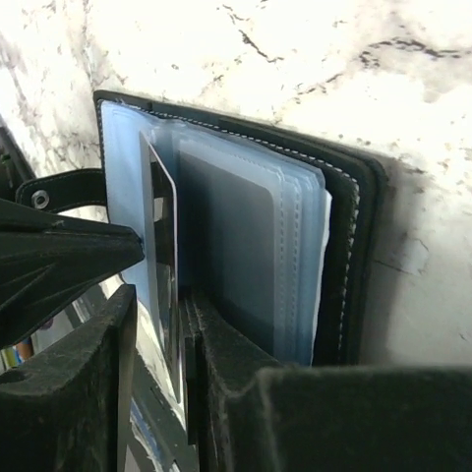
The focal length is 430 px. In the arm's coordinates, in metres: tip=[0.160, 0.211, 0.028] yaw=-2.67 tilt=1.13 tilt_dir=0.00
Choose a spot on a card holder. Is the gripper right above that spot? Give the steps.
Card holder: at (351, 171)
Going straight down, the gripper lands at: (170, 288)
Error right in the picture ≈ 0.059 m
Error up in the picture ≈ 0.057 m
Picture right, in the arm's axes = (cos(yaw), sin(yaw)) = (cos(-2.67), sin(-2.67)) = (-0.891, -0.454)
Picture up, in the arm's axes = (-sin(yaw), cos(yaw)) = (0.454, -0.891)
Move = error right × picture right + error up × picture up = 0.059 × (-0.891, -0.454) + 0.057 × (0.454, -0.891) = (-0.027, -0.078) m
New position = tip + move = (0.160, 0.211) + (-0.027, -0.078) = (0.133, 0.133) m
Length of the move = √((-0.027)² + (-0.078)²) = 0.083 m
Lined up (within 0.02 m)? 0.083 ≥ 0.02, so no
